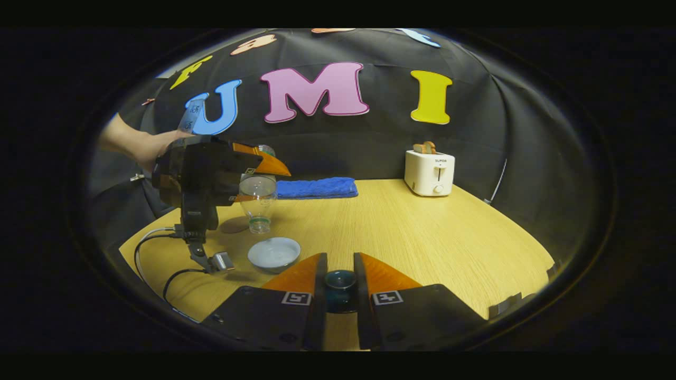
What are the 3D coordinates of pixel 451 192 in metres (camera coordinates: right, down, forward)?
(0.420, -0.009, 0.533)

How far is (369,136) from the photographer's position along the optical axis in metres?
0.609

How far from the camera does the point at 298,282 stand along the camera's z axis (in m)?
0.090

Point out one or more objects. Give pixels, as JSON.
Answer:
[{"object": "lid", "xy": [340, 278]}, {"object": "cable", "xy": [175, 274]}]

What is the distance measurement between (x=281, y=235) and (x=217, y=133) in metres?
0.627

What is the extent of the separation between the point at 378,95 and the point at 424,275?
634mm

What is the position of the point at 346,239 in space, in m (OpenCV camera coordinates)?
(0.015, 0.105, 0.338)

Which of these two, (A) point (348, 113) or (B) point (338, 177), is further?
(B) point (338, 177)

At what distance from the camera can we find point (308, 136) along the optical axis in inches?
24.03

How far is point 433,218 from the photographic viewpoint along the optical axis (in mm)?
382

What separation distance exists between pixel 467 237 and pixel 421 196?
0.269 meters

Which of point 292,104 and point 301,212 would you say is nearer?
point 301,212

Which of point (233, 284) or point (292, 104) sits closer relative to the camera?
point (233, 284)

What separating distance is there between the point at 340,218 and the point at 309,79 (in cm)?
57.1

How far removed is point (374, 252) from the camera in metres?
0.290

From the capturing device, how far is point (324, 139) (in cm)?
61.7

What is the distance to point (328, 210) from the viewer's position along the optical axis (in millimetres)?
480

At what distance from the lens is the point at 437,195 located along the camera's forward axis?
0.497m
